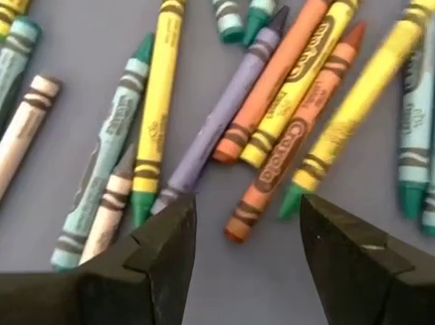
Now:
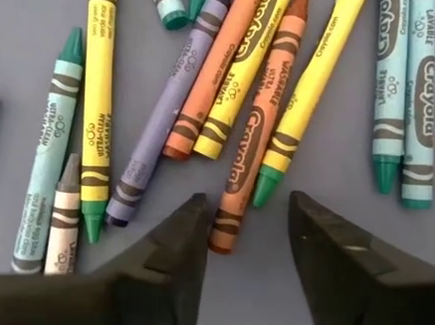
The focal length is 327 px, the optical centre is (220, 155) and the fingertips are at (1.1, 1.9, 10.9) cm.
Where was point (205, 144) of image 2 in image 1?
[251, 153]
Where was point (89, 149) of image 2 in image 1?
[149, 144]
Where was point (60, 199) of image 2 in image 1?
[113, 182]
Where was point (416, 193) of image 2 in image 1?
out of view
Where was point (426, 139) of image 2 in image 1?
out of view
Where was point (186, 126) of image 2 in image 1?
[238, 134]
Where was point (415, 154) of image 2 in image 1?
out of view
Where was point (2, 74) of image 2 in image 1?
[72, 63]
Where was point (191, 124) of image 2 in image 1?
[242, 133]
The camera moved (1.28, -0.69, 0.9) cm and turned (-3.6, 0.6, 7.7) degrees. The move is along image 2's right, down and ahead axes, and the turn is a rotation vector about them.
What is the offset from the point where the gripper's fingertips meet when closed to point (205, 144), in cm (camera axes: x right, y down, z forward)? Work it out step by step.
Same point in image 1: (251, 153)
Lens distortion: small
Without the rotation = (251, 153) rotated by (3.6, -0.6, -7.7) degrees = (246, 129)
Parallax in x = 246 − 205 = 41 px
Pixels from centre = 246 − 220 = 26 px
Depth = (focal length × move right − pixels from centre × move ahead) / parallax = (327 × 1.28 − 26 × 0.9) / 41 = (418.56 − 23.4) / 41 = 395.16 / 41 = 9.6 cm
Right of the camera = (x − centre x) × depth / focal length = (205 − 220) × 9.6 / 327 = -0.4 cm
Down from the camera = (y − centre y) × depth / focal length = (144 − 155) × 9.6 / 327 = -0.3 cm
Offset = (right, down, depth) − fingertips = (-0.4, -0.3, 9.6) − (1.1, 1.9, 10.9) = (-1.5, -2.2, -1.3) cm
Between the fingers? no
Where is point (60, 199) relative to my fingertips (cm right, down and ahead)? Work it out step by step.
Same point in image 1: (113, 182)
Lens distortion: small
Without the rotation = (113, 182) rotated by (3.6, -0.6, -7.7) degrees = (113, 176)
Parallax in x = 113 − 60 = 53 px
Pixels from centre = 113 − 220 = -107 px
Depth = (focal length × move right − pixels from centre × move ahead) / parallax = (327 × 1.28 − (-107) × 0.9) / 53 = (418.56 − (-96.3)) / 53 = 514.86 / 53 = 9.7 cm
Right of the camera = (x − centre x) × depth / focal length = (60 − 220) × 9.7 / 327 = -4.7 cm
Down from the camera = (y − centre y) × depth / focal length = (199 − 155) × 9.7 / 327 = 1.3 cm
Offset = (right, down, depth) − fingertips = (-4.7, 1.3, 9.7) − (1.1, 1.9, 10.9) = (-5.8, -0.6, -1.2) cm
Between the fingers? no
